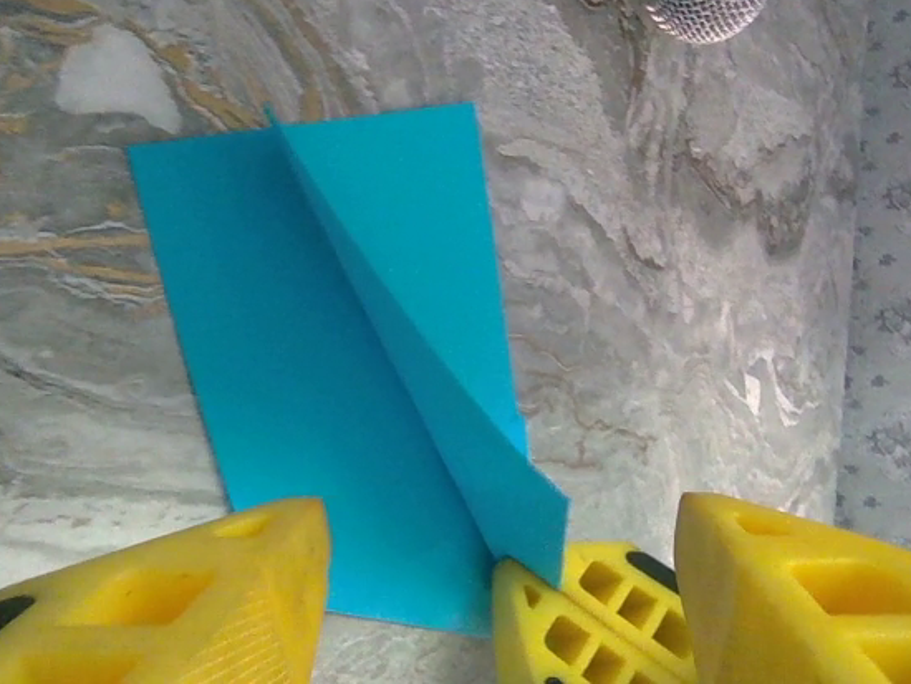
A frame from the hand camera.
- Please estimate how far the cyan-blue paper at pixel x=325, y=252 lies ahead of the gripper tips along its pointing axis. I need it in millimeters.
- Estimated 72mm.
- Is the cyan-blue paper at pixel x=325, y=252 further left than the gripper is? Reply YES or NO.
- YES
